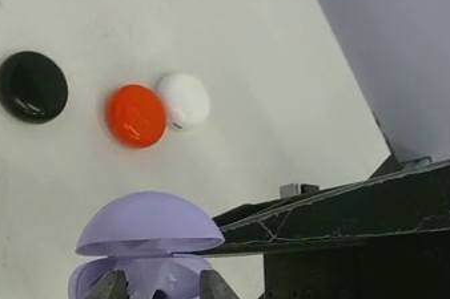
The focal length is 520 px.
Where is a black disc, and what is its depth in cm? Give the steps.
Position in the image: (32, 89)
Edge pixels: (31, 52), (31, 121)
Size in pixels = 121 - 52 = 69 px
Real size ≈ 4.7 cm
Distance = focal length * real size / size in pixels = 520 * 4.7 / 69 = 35.4 cm
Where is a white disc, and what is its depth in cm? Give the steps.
Position in the image: (183, 92)
Edge pixels: (174, 73), (195, 125)
Size in pixels = sqrt((195 - 174)^2 + (125 - 73)^2) = 56 px
Real size ≈ 4.4 cm
Distance = focal length * real size / size in pixels = 520 * 4.4 / 56 = 40.9 cm
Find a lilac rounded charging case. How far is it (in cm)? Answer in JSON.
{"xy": [148, 231], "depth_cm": 15.4}
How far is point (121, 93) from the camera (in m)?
0.384
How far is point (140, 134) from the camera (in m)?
0.386
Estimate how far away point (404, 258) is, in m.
0.176
